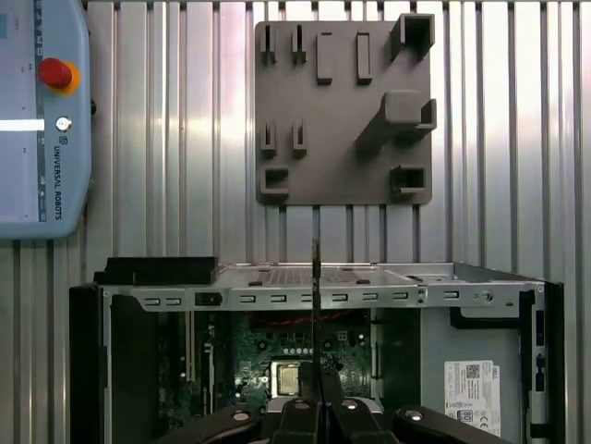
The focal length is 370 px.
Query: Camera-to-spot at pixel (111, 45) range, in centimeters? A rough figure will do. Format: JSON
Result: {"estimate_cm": 43}
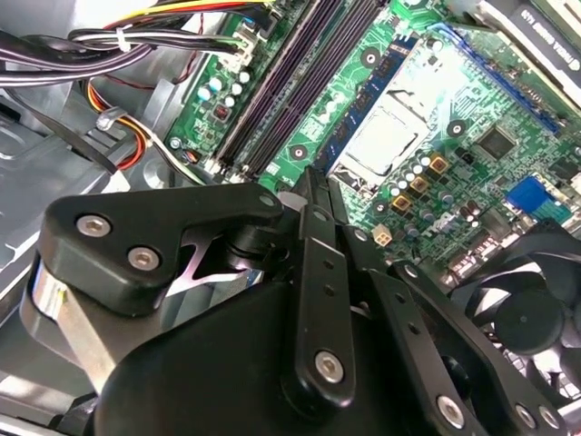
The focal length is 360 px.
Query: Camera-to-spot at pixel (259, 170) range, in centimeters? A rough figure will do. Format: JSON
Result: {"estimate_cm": 25}
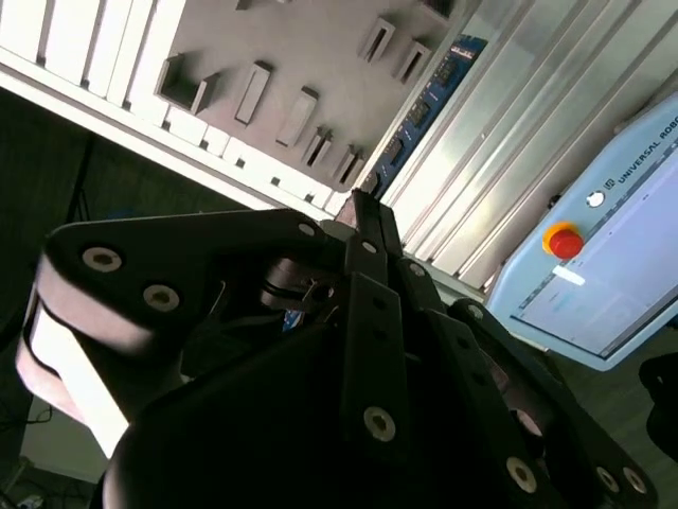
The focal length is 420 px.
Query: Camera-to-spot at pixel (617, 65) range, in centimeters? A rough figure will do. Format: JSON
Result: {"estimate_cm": 38}
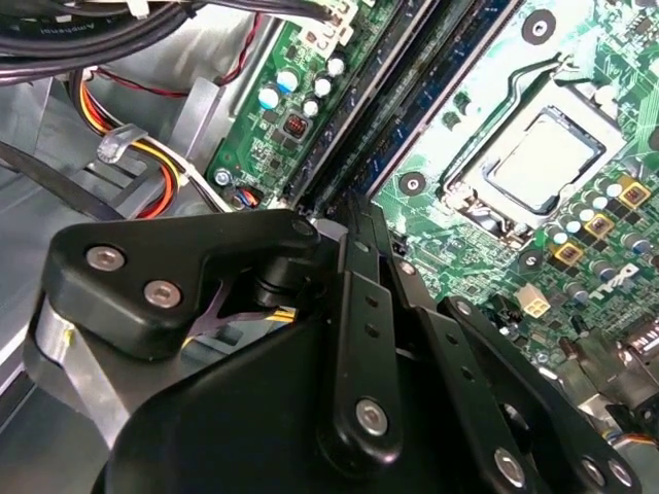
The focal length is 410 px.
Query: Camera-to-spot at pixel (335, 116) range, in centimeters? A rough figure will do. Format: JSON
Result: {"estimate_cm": 16}
